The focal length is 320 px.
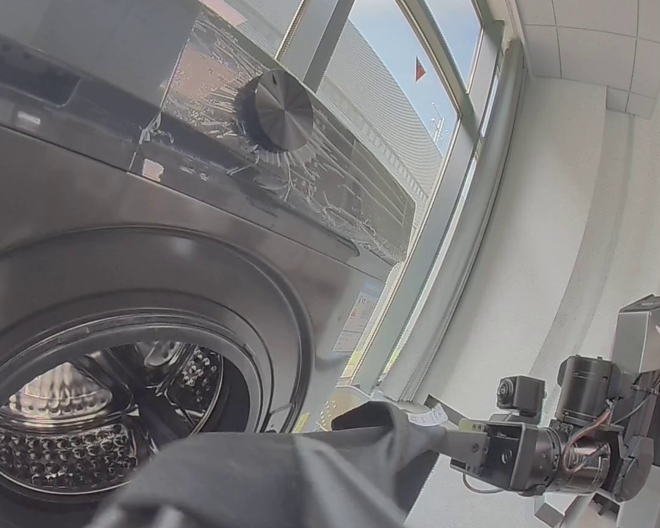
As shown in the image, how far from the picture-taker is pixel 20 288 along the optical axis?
127mm

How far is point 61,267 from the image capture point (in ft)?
0.475

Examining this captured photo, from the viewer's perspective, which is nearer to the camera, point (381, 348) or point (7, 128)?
point (7, 128)

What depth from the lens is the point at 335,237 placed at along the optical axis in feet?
1.071

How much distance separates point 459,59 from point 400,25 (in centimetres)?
69.5

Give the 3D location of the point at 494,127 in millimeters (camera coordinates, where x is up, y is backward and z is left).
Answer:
(955, -2156, -1210)

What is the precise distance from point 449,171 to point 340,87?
4.108ft

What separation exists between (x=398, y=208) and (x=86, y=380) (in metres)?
0.588

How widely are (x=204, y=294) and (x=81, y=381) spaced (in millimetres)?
426

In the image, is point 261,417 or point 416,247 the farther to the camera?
point 416,247

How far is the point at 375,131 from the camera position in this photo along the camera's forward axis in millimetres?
1371

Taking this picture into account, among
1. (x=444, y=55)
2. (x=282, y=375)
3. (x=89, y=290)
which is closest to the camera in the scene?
(x=89, y=290)

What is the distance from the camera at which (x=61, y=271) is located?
14.5cm

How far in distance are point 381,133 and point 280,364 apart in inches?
51.55

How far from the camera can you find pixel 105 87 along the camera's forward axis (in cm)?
12.5

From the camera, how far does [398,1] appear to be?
129.2 centimetres

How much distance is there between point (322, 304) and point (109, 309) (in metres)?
0.227

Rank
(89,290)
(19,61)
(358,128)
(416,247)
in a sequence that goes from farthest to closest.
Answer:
(416,247), (358,128), (89,290), (19,61)

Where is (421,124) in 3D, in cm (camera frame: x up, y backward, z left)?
(76.4, -173.3, -53.2)

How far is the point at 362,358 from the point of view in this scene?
2172mm

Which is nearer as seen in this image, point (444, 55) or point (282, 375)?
point (282, 375)

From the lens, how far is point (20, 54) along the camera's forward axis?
0.086 meters

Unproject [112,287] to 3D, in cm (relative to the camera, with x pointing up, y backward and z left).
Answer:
(-1.5, -17.6, 14.1)
